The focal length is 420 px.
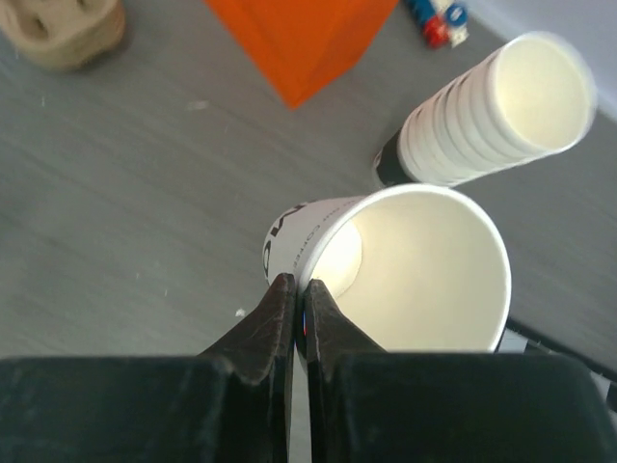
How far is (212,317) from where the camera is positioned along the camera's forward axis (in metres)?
0.456

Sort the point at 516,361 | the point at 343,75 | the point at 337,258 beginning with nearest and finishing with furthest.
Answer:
the point at 516,361
the point at 337,258
the point at 343,75

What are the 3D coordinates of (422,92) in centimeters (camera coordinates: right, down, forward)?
(15.1, -18.3, 55.0)

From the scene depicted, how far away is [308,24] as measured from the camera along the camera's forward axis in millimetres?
357

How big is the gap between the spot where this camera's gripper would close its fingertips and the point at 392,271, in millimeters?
58

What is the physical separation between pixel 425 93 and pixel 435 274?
0.439 metres

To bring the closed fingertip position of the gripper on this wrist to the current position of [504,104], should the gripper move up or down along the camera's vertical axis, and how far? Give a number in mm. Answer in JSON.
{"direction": "up", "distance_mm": 110}

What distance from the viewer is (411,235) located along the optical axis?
178 mm

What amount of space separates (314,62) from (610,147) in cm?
50.1

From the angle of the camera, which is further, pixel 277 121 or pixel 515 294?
pixel 515 294

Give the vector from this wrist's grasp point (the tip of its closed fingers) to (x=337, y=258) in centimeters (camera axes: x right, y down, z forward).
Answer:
(1.7, -0.7, 4.8)

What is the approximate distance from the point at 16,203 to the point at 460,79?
440 mm

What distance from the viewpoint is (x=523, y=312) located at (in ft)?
1.808

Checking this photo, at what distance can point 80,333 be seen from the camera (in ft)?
1.387

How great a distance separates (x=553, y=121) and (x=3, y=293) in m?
0.514

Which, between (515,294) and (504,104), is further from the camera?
(515,294)

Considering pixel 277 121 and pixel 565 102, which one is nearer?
pixel 565 102

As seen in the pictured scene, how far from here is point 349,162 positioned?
51.4 cm

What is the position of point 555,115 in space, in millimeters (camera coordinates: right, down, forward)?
(179, -84, 301)

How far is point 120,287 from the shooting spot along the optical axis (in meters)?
0.437

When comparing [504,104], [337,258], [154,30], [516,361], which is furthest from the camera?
[154,30]

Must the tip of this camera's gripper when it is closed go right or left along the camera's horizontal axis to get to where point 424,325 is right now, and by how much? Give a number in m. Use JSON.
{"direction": "right", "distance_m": 0.051}

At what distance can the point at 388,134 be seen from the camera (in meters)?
0.532

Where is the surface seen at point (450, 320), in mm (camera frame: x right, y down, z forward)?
(57, 36, 166)

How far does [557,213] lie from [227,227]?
0.456 metres

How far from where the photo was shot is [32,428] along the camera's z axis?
0.099ft

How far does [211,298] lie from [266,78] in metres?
0.265
